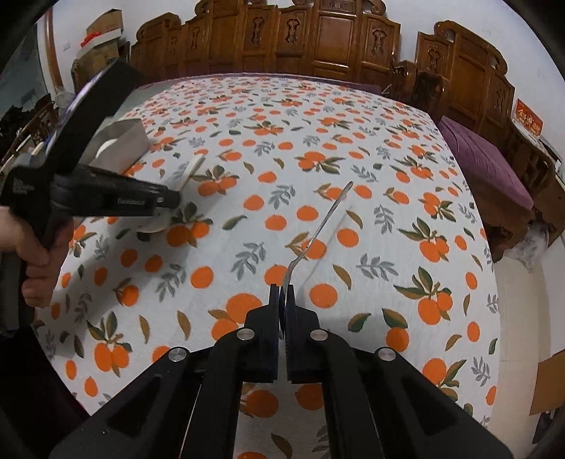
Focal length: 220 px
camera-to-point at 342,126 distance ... 33 cm.
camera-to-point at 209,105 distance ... 39 cm.
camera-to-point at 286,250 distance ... 18 cm.
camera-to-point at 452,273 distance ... 17 cm.
